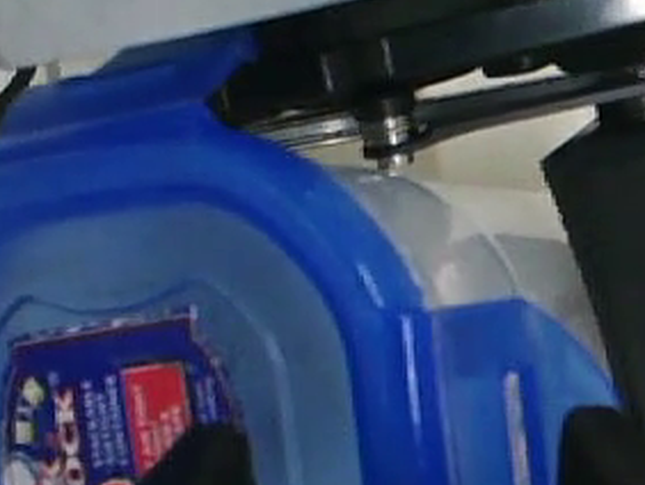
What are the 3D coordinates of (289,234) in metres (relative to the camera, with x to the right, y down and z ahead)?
(-0.003, -0.001, 0.119)

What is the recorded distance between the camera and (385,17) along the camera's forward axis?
0.142m

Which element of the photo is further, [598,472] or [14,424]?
[14,424]

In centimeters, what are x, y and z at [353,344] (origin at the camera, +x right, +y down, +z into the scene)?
(0.3, 1.0, 11.6)

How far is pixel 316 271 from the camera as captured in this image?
0.117 meters

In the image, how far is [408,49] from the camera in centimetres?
14.2

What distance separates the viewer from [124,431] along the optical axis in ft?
0.427

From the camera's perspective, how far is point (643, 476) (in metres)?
0.098

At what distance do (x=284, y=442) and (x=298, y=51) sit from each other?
5.1 centimetres

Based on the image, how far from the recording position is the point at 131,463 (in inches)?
5.10

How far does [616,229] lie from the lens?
149 mm

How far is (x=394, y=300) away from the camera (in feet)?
0.376

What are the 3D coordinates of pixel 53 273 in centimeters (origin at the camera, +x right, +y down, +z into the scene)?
(-3.2, 0.4, 13.5)

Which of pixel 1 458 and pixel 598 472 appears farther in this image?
pixel 1 458

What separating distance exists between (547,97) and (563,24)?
0.011 metres

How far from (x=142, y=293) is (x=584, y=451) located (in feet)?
0.173

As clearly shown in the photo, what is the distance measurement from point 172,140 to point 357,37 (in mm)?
30

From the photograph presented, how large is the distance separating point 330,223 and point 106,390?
35 mm

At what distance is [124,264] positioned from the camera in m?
0.130

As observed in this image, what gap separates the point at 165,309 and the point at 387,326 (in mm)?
28
